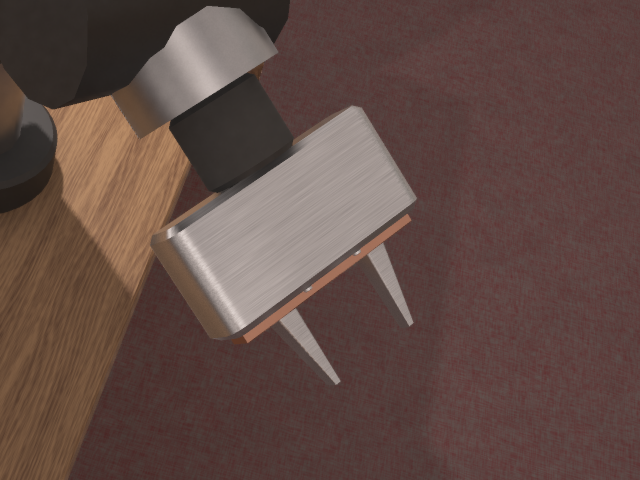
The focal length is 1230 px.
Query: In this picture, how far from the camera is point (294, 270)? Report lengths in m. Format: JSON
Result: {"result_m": 0.61}
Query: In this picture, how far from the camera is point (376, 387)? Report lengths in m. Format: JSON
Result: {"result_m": 1.88}
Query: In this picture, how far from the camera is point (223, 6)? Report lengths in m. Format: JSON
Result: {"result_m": 0.59}
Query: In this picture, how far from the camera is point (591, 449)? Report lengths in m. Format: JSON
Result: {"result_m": 1.91}
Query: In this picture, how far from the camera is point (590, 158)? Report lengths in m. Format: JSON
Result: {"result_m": 2.45}
